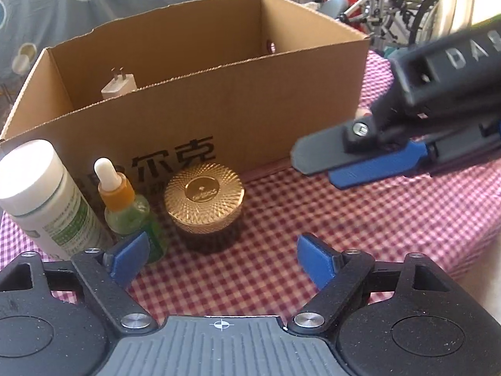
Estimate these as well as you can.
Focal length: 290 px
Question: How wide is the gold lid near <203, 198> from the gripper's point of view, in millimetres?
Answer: Roughly 53 millimetres.

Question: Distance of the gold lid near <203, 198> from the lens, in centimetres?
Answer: Roughly 19.0 centimetres from the viewpoint.

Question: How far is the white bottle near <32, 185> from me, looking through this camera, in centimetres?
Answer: The white bottle near <32, 185> sits about 13.0 centimetres away.

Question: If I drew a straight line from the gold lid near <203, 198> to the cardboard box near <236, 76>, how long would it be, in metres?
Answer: Straight line: 0.083 metres.

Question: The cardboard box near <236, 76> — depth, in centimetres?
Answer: Approximately 18.9 centimetres.

